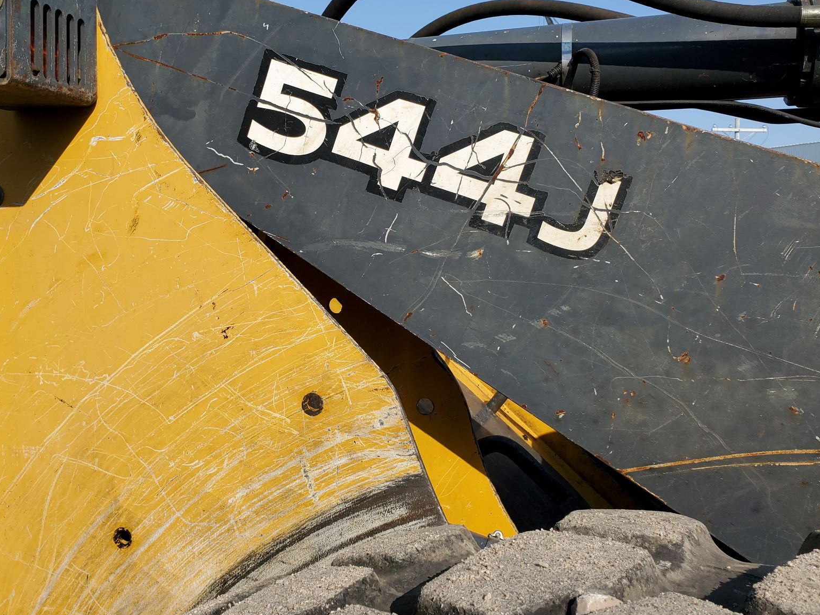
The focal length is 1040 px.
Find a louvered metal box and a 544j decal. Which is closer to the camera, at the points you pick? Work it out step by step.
Louvered metal box: at (26, 3), depth ≈ 142.2 cm
544j decal: at (404, 161), depth ≈ 157.4 cm
Depths: 142.2 < 157.4
Closer to the camera: louvered metal box
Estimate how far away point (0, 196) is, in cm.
157.3
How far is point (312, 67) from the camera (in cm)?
158.8
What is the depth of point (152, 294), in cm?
152.0
